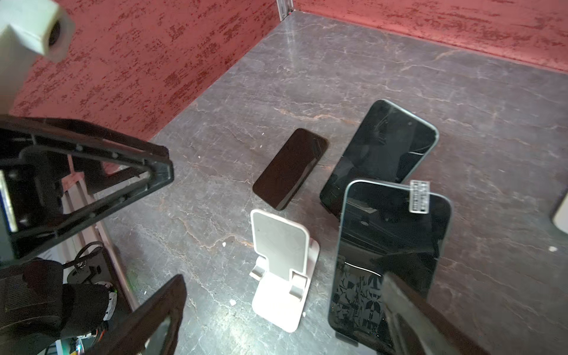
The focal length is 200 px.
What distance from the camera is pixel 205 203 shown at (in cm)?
37.1

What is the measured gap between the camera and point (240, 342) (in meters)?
0.26

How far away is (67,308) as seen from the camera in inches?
9.65

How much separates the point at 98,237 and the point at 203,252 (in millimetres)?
239

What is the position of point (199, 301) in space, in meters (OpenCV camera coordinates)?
(-0.120, 0.180, 0.297)

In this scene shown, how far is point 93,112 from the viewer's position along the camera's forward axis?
1.439ft

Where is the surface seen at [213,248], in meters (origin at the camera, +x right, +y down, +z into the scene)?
(-0.111, 0.117, 0.329)

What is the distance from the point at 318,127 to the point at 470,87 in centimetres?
27.1

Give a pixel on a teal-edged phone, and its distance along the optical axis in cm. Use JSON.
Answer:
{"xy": [390, 245], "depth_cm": 15.7}

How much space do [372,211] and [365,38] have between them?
1.552ft

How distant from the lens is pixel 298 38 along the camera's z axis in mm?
535

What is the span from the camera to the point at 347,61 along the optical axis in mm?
454

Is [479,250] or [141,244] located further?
[141,244]

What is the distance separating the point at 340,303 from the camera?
18.7 centimetres

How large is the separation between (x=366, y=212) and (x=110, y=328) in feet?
1.28

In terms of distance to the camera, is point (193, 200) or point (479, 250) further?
point (193, 200)

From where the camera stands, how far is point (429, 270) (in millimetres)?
148

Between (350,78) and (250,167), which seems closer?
(250,167)
